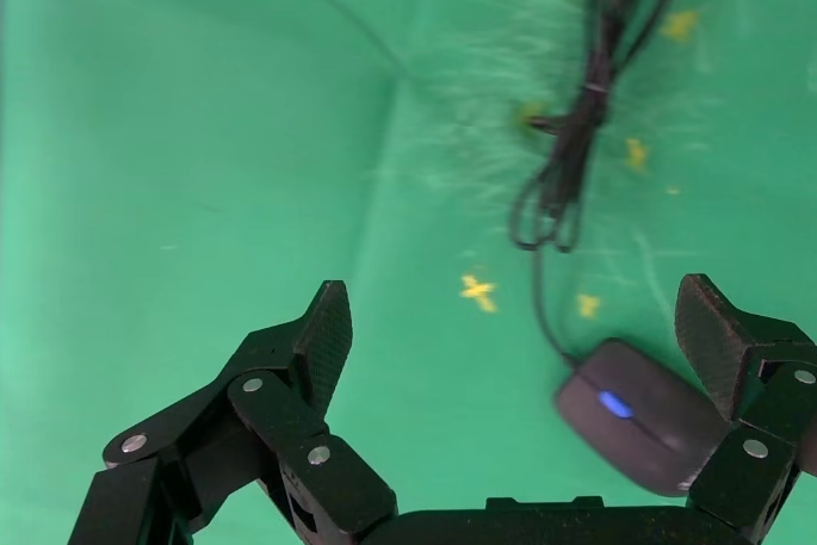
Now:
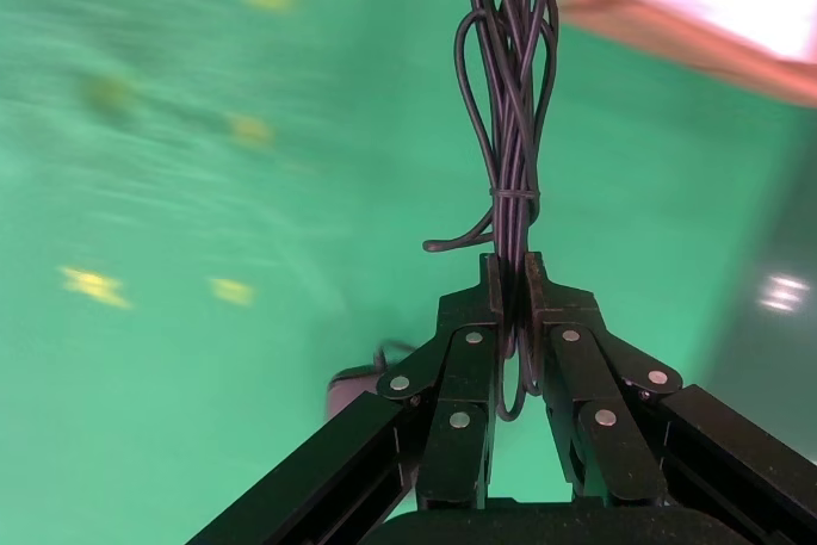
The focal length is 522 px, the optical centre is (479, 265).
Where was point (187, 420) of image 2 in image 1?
[479, 390]
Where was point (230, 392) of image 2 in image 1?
[516, 368]
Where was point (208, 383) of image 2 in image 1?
[500, 358]
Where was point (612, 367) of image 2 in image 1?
on the gripper
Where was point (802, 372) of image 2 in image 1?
out of view
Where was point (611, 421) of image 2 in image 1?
on the gripper
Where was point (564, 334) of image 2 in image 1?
on the gripper
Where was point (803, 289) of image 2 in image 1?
out of view
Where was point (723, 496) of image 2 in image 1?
on the gripper
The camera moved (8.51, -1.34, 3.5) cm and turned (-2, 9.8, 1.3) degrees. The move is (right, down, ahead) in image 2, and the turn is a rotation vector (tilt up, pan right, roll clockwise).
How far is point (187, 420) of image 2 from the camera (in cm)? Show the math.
Match in image 1: (479, 390)
Lens distortion: small
Without the rotation = (479, 390) rotated by (2, -9.8, -1.3) degrees = (392, 373)
Disparity in x = 392 - 187 = 205 px
Pixels from centre = 392 - 479 = -87 px
Depth = (focal length · move right - pixels from centre · move ahead) / disparity = (522 · 8.51 - (-87) · 3.5) / 205 = (4442.22 - (-304.5)) / 205 = 4746.72 / 205 = 23.2 cm
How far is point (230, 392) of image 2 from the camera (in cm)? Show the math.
Match in image 1: (516, 368)
Lens distortion: small
Without the rotation = (516, 368) rotated by (2, -9.8, -1.3) degrees = (429, 350)
Disparity in x = 429 - 230 = 199 px
Pixels from centre = 429 - 479 = -50 px
Depth = (focal length · move right - pixels from centre · move ahead) / disparity = (522 · 8.51 - (-50) · 3.5) / 199 = (4442.22 - (-175)) / 199 = 4617.22 / 199 = 23.2 cm
